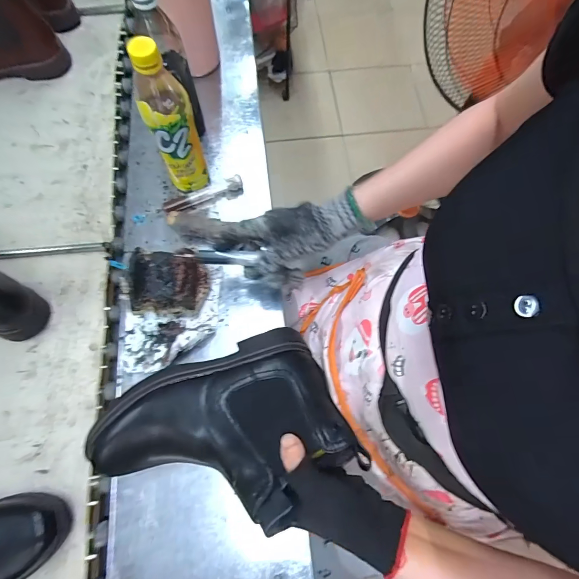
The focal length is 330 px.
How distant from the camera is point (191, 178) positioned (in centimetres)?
50.5

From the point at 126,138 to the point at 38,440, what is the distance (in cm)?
52.1

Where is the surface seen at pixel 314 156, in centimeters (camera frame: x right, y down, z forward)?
(10.9, -57.5, 144.3)

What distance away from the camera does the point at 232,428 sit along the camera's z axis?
0.329m

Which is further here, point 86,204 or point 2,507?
point 86,204

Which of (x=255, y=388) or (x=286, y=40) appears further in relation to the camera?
(x=286, y=40)

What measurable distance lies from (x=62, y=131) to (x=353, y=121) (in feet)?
4.194

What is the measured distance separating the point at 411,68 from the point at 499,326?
1.783m

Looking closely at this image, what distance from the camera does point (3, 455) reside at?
429mm

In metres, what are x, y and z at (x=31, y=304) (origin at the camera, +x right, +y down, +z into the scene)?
(-0.357, 0.021, 0.456)

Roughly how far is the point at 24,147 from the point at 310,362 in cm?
63.7

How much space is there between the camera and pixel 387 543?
0.269m

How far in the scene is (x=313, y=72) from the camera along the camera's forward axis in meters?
1.565

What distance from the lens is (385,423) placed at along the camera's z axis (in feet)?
0.997

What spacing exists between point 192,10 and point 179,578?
0.786 m

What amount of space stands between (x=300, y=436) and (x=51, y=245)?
19.91 inches

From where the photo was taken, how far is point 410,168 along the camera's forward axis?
0.366 m

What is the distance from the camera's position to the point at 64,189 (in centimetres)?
56.6

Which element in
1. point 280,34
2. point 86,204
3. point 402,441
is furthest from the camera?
point 280,34

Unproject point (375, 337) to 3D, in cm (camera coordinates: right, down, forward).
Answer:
(8.6, 4.9, 33.6)

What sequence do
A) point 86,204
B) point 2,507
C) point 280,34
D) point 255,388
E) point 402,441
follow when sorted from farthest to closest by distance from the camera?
point 280,34
point 86,204
point 2,507
point 255,388
point 402,441

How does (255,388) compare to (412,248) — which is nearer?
(255,388)

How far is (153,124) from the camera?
408 mm
